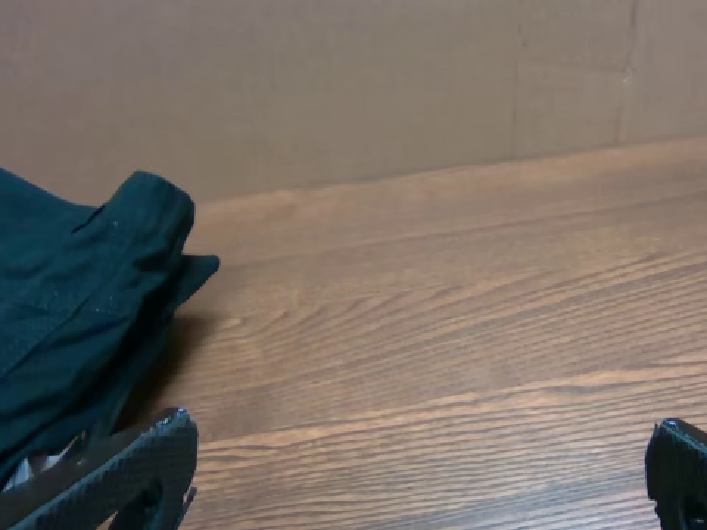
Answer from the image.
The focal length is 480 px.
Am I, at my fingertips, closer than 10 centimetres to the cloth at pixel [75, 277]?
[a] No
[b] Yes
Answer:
[a]
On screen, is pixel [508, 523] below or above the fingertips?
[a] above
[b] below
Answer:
[b]
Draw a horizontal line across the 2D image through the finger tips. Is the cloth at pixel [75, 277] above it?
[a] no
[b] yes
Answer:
[b]
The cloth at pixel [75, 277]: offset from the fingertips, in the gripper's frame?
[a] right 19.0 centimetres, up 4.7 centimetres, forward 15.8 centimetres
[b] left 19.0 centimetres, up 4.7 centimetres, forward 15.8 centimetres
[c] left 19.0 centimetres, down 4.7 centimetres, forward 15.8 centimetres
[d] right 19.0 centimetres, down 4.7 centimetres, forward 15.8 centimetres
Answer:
[c]
